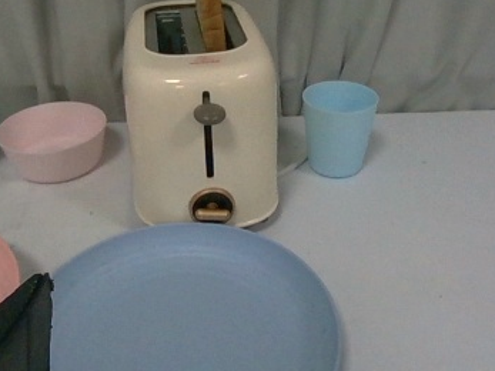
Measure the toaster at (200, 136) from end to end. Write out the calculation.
Actual size ≈ 17.8 cm
Edges: (200, 30), (200, 220)
Size in the image = 220 − 30 = 190 px
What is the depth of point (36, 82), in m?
0.667
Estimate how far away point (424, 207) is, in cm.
55.6
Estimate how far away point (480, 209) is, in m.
0.552
